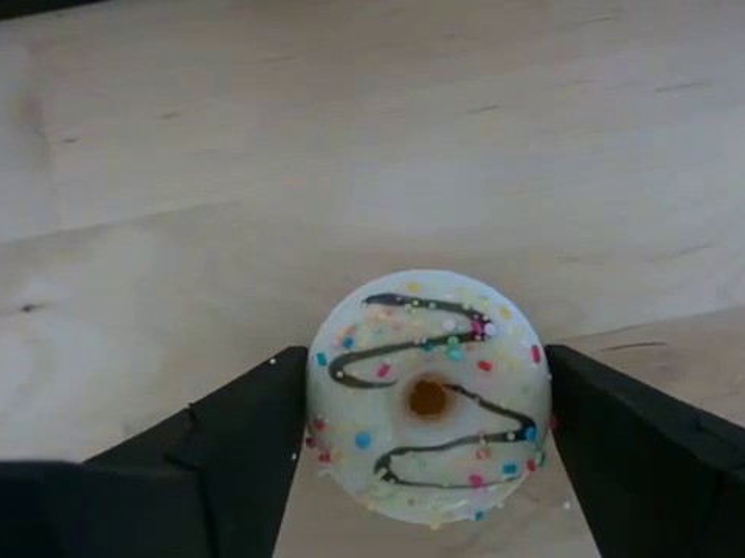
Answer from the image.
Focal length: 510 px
the small white donut how wide
Report lengths in inches. Leave out the unit.
Answer: 1.7
Distance of the small white donut from the lens, in inches? Leave out the unit.
Answer: 3.5
